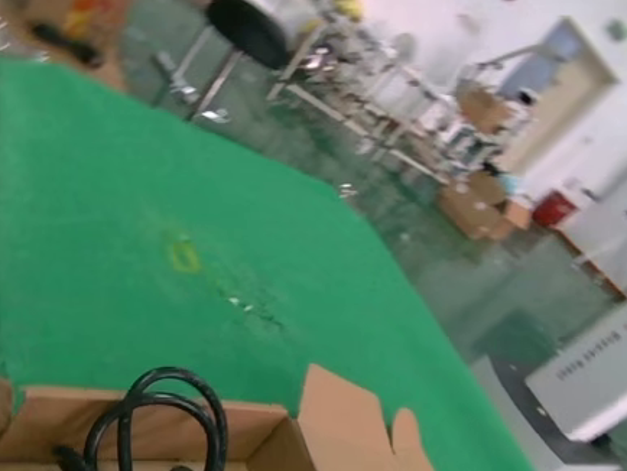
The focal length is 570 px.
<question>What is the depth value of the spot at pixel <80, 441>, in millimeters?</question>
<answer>The depth is 285mm.</answer>
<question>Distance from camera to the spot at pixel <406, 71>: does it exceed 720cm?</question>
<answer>no</answer>
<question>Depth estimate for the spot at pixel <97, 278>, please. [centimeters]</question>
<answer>Maybe 42.3cm.</answer>
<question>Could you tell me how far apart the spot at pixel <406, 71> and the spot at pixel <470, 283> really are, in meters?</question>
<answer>Estimated: 1.894m.</answer>
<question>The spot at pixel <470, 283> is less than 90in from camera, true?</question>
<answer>no</answer>
